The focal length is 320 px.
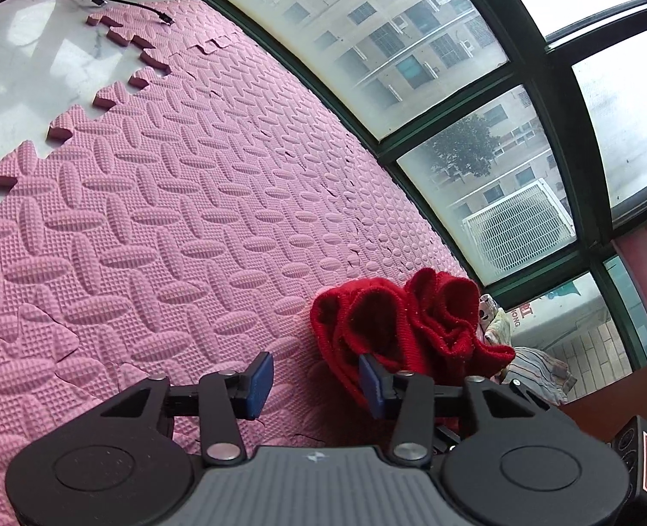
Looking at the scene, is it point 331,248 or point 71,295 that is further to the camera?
point 331,248

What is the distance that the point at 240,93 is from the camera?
344mm

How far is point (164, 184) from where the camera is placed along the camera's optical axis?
195 millimetres

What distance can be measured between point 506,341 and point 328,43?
2.689ft

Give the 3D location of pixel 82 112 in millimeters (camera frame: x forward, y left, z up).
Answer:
(160, 170, 111)

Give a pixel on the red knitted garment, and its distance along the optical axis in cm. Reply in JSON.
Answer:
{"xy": [406, 324], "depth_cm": 17.2}

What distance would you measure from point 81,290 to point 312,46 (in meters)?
0.647

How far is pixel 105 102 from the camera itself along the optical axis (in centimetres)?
18.4

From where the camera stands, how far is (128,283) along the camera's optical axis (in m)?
0.146

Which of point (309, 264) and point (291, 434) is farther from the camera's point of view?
point (309, 264)

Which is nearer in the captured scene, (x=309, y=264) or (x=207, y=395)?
(x=207, y=395)

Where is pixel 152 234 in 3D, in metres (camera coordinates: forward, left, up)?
(0.172, 0.102, 0.018)

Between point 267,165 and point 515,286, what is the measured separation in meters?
0.925

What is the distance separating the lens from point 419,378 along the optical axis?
10.0cm

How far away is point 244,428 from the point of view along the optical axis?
6.11 inches

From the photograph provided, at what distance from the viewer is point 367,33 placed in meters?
0.530

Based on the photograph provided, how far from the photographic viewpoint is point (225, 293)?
195mm

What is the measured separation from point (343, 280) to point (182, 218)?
0.566 feet
